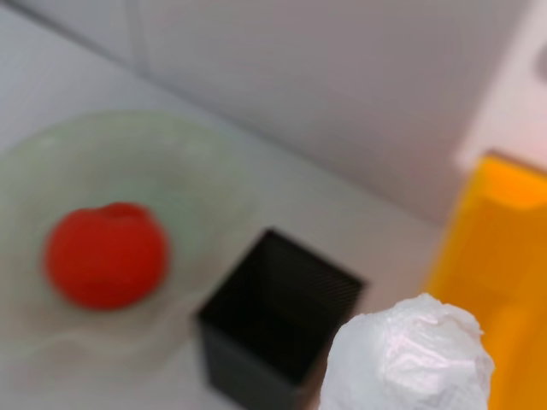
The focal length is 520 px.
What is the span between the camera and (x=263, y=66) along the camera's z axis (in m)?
0.430

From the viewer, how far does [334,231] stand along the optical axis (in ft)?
1.469

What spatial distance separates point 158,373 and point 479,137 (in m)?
0.279

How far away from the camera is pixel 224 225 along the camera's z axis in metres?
0.439

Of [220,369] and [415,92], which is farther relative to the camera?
[415,92]

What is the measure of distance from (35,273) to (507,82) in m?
0.364

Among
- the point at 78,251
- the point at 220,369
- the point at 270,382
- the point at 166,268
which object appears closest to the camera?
the point at 270,382

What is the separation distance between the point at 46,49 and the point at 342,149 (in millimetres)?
364

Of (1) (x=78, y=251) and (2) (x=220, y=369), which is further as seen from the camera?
(1) (x=78, y=251)

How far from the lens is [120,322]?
391 millimetres

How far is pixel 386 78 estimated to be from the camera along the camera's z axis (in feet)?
1.207

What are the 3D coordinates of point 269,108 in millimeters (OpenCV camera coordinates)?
(-9, -88, 461)

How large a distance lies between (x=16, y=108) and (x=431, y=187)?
40.9 cm

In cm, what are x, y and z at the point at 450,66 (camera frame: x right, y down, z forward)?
(11.0, -9.0, 33.4)

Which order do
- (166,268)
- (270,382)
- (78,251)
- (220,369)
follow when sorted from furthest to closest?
1. (166,268)
2. (78,251)
3. (220,369)
4. (270,382)

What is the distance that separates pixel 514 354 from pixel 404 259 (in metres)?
0.106

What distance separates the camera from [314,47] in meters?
0.385

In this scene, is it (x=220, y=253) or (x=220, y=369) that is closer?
(x=220, y=369)

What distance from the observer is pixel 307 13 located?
369mm

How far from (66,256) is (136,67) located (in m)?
0.255

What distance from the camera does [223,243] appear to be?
1.421ft

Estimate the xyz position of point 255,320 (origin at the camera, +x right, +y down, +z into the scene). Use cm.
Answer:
(-1.8, 8.7, 39.1)

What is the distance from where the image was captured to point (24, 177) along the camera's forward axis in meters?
0.422
